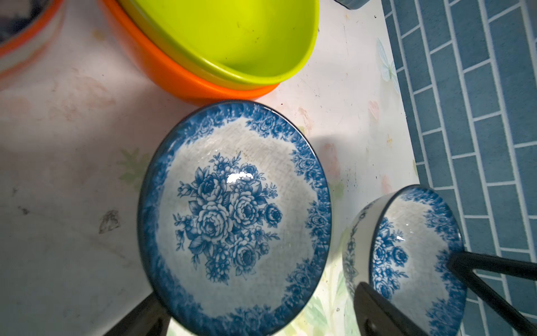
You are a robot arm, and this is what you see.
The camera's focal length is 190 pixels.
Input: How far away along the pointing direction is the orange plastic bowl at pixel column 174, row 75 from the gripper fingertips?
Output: roughly 3.8 centimeters
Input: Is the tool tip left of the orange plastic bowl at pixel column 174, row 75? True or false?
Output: false
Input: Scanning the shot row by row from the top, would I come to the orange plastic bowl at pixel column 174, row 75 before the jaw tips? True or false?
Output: true
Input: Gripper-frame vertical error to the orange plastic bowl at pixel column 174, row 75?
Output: up 8.9 centimeters
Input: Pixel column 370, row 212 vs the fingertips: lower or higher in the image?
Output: higher
